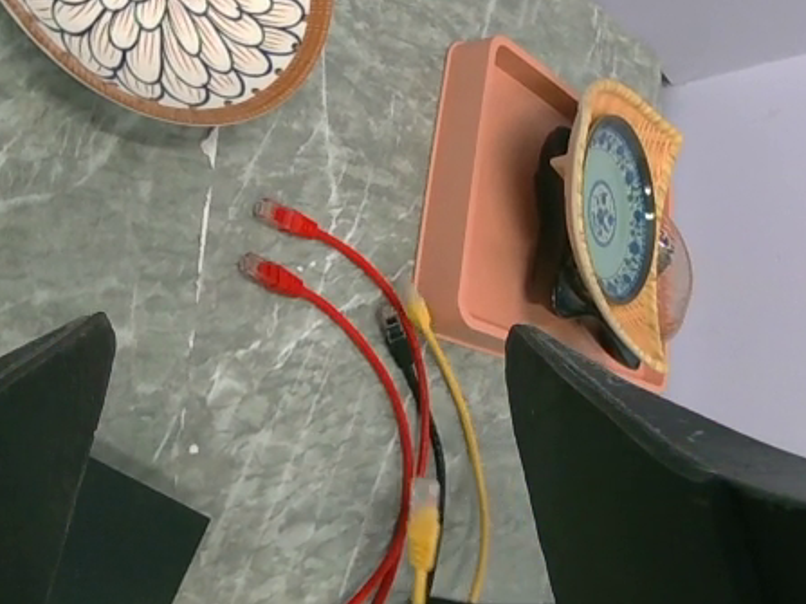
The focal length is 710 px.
### Before grasping the yellow plug located at x=426, y=491, should you move the gripper right? Return a boolean.
True

### Is the red plug located at x=276, y=215 at a distance of less than 570mm from the tips of the gripper fingers? Return a boolean.
True

### Along the approach vector, what's the offset from the TCP to the yellow plug located at x=426, y=491?
97mm

